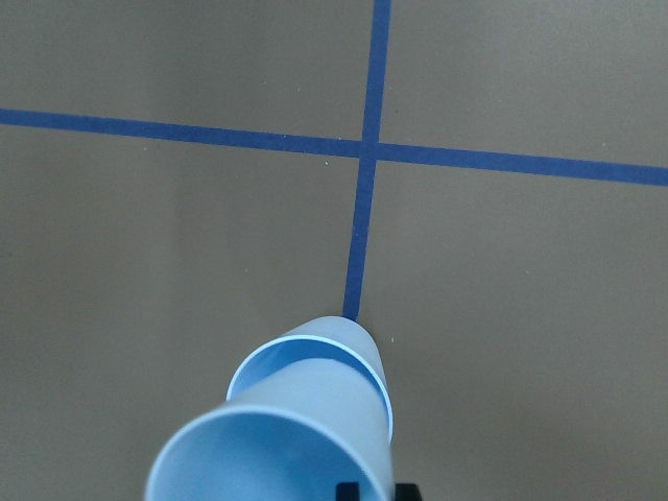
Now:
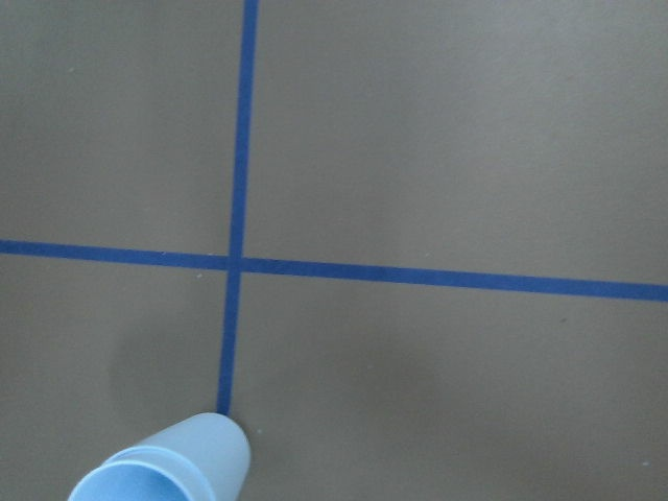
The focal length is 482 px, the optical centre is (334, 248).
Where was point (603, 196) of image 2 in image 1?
out of view
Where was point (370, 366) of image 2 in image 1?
[524, 270]
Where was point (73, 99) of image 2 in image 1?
out of view
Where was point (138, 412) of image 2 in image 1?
[252, 316]
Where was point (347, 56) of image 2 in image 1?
out of view
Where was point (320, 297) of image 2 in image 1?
[471, 190]
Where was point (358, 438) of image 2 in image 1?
[505, 349]
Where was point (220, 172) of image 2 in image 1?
[357, 42]
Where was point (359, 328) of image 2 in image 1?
[515, 226]
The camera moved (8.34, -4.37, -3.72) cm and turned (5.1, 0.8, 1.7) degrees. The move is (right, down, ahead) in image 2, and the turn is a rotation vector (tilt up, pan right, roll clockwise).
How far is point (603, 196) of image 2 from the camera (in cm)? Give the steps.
In image 1: out of view, so can't triangulate
Depth by eye ≈ 29.3 cm
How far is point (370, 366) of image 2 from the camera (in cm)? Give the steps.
In image 1: (524, 270)
Lens distortion: small
Without the rotation = (524, 270) rotated by (-5.1, -0.8, -1.7) degrees = (519, 307)
Parallax in x = 519 − 370 = 149 px
Pixels from centre = 519 − 334 = 185 px
Depth = (focal length × move right − pixels from centre × move ahead) ÷ parallax = (482 × 8.34 − 185 × (-3.72)) ÷ 149 = (4019.88 − (-688.2)) ÷ 149 = 4708.08 ÷ 149 = 31.6 cm
